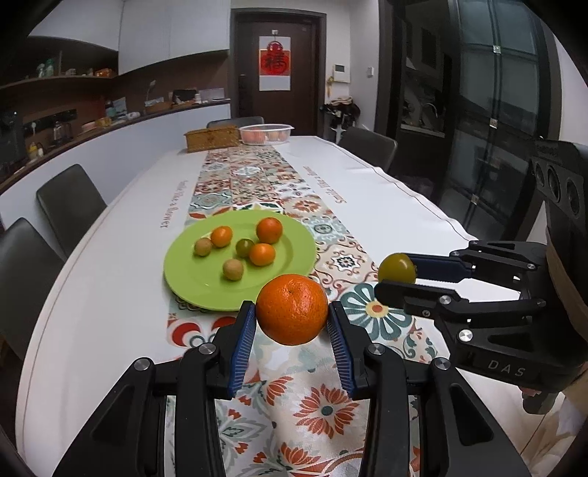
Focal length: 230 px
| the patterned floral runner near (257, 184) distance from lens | 56.0 centimeters. |
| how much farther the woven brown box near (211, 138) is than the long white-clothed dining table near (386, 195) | 38.5 centimeters. |
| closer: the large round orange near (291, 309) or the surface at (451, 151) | The large round orange near (291, 309). |
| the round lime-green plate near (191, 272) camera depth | 28.8 centimeters. |
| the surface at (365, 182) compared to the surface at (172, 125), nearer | The surface at (365, 182). |
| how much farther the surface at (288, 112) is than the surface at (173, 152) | 116.4 centimeters. |
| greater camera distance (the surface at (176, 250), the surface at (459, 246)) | The surface at (459, 246). |
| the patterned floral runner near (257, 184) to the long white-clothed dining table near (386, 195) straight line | 33.1 centimeters. |
